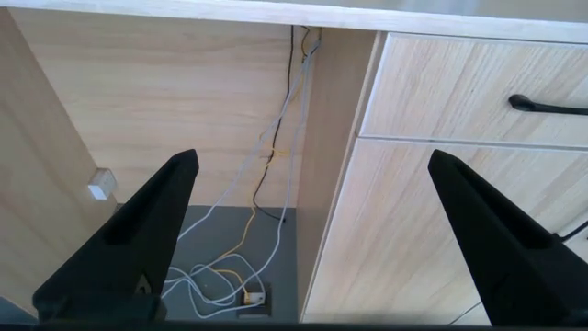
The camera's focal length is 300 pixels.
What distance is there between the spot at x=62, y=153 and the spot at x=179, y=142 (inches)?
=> 12.8 in
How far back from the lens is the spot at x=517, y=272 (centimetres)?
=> 8.3 cm
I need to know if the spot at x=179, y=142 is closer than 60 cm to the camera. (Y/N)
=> N
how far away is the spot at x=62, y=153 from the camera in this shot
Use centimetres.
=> 90.8 cm
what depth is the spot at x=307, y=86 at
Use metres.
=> 0.848 m
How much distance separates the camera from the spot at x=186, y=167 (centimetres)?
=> 12.2 cm
